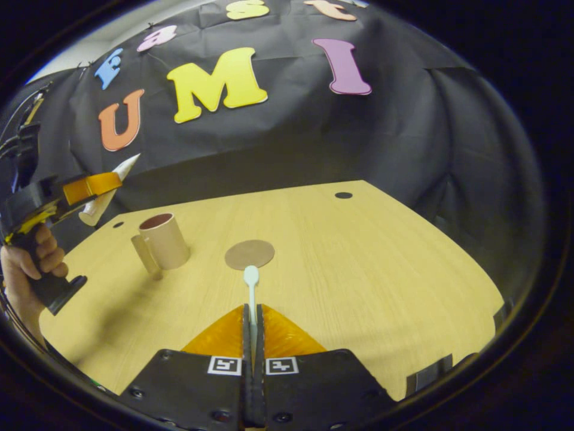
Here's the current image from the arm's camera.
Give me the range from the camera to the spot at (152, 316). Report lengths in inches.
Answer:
7.5 inches
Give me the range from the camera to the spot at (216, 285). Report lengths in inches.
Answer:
10.4 inches
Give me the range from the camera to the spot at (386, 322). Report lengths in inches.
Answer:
6.8 inches
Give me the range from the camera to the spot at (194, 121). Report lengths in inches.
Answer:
22.1 inches
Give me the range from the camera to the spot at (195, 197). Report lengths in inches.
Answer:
26.7 inches
